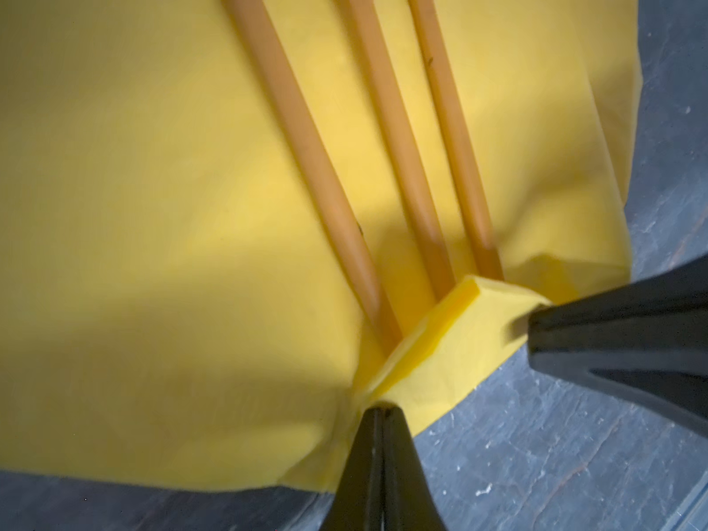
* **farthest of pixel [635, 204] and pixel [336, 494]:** Pixel [635, 204].
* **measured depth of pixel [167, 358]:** 0.080 m.
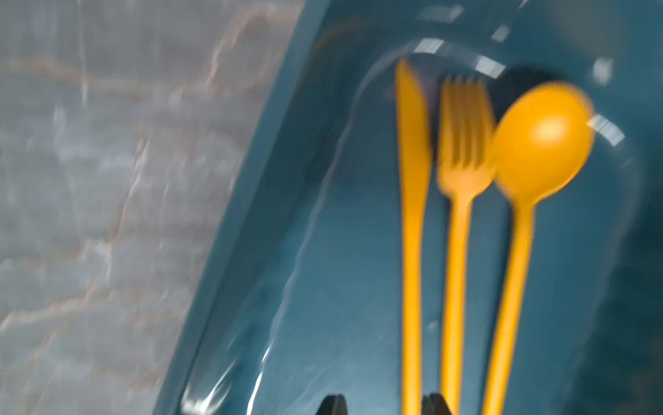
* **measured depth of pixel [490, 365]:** 0.157 m.
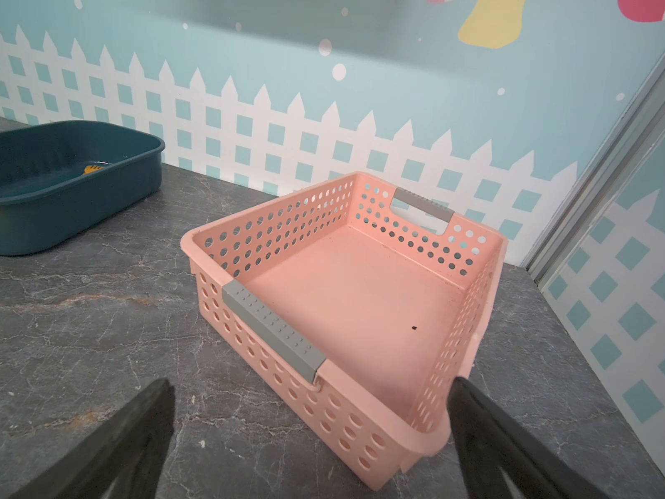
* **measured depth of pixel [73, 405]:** 0.177 m.
